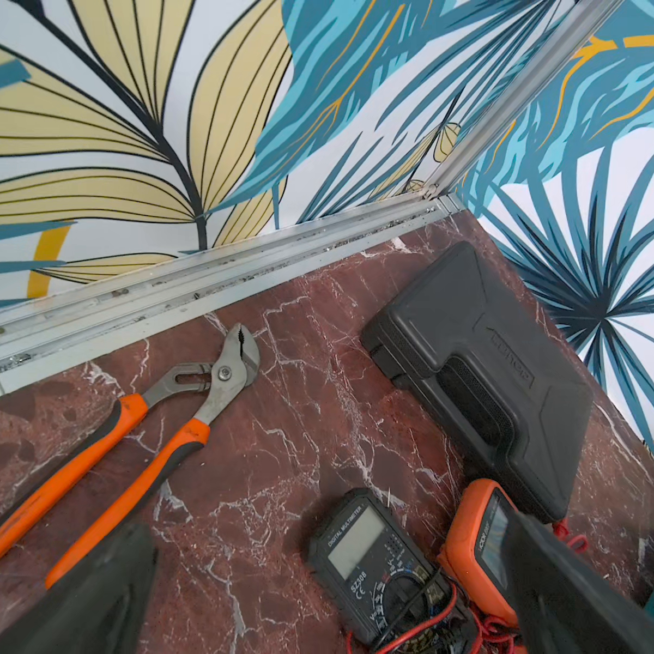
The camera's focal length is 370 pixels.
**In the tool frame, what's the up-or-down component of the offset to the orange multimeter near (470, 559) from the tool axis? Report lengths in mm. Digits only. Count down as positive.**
183

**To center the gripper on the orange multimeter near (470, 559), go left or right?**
right

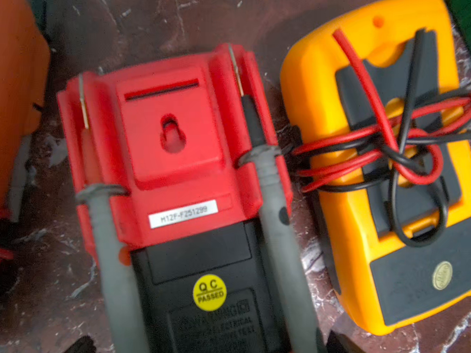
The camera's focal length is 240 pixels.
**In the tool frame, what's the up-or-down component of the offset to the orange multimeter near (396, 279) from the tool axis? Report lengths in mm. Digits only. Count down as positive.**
-11

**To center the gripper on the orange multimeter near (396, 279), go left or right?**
right

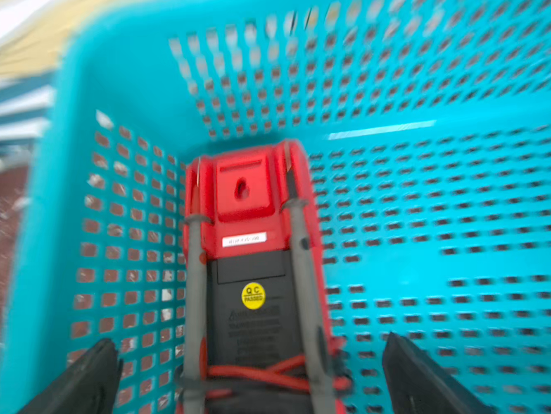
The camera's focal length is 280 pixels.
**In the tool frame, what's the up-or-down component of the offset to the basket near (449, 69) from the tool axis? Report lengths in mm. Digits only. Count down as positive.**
-73

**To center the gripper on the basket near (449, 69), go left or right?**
right

